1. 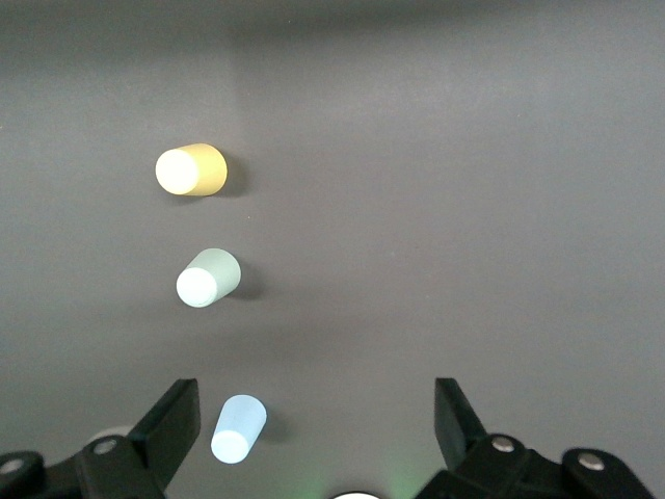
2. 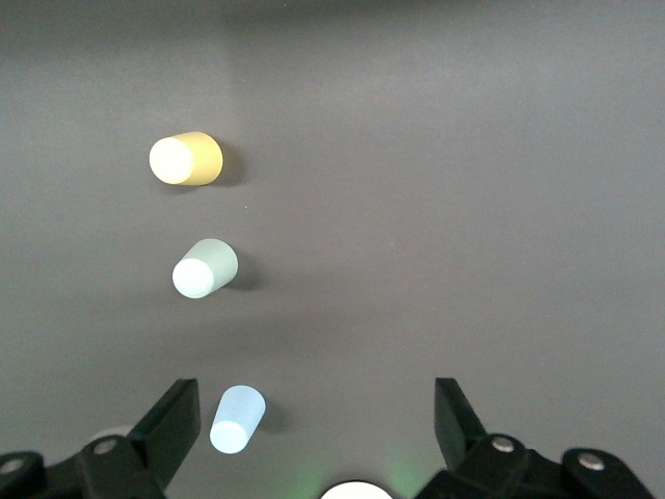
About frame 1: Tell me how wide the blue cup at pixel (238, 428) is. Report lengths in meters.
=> That'd be about 0.067m.
